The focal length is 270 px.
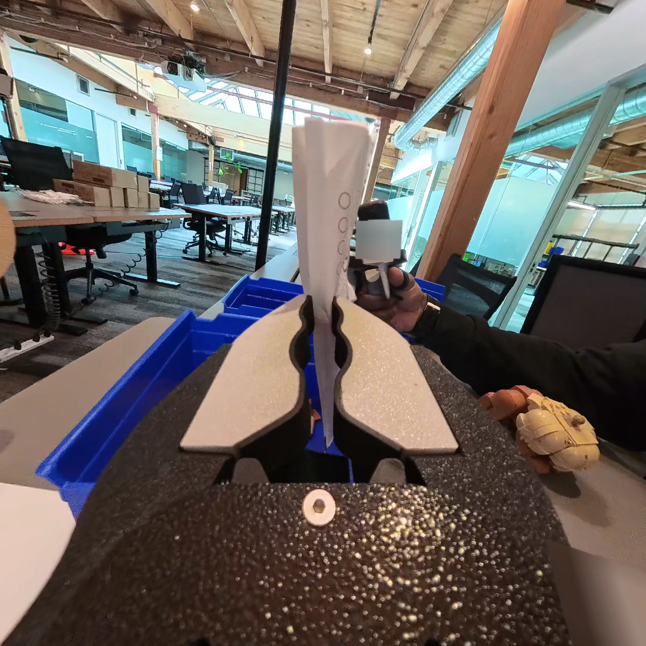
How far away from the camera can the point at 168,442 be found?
6.3 cm

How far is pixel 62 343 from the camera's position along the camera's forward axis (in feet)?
5.486

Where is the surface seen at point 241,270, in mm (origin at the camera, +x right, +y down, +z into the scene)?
(-1210, -778, 4004)

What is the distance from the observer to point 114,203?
6.945ft

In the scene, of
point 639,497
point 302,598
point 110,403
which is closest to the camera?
point 302,598

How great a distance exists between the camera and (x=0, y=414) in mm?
258

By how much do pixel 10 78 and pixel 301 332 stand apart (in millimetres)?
6317

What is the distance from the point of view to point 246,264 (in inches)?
172.21

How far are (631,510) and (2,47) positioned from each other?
8990 millimetres

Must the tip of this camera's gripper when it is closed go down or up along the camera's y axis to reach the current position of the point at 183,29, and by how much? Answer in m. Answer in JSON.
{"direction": "up", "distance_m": 4.741}

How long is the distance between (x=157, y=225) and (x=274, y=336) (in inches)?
107.22

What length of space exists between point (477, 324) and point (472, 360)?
60 millimetres

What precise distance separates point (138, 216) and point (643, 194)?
6371 mm

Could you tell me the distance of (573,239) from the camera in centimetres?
444.0

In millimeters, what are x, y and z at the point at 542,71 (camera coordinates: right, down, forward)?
(2364, -2709, 2924)

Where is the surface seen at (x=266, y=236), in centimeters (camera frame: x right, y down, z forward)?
(-27.9, -42.8, 133.5)

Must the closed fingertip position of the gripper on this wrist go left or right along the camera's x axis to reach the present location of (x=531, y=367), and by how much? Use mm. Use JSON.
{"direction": "right", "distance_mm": 308}

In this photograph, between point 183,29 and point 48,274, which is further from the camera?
point 183,29

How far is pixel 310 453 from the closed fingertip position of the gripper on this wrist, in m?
0.197

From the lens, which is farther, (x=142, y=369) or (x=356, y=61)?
(x=356, y=61)

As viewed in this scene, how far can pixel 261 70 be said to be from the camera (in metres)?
4.979

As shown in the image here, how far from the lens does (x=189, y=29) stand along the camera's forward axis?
4.539 metres

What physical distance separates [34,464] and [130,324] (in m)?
2.168

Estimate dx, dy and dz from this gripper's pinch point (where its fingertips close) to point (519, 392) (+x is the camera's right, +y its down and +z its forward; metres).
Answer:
(0.260, 0.103, 0.214)

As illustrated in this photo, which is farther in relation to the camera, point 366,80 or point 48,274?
point 366,80

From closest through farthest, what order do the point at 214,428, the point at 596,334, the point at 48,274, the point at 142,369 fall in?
the point at 214,428
the point at 142,369
the point at 596,334
the point at 48,274

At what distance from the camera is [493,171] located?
1376 millimetres
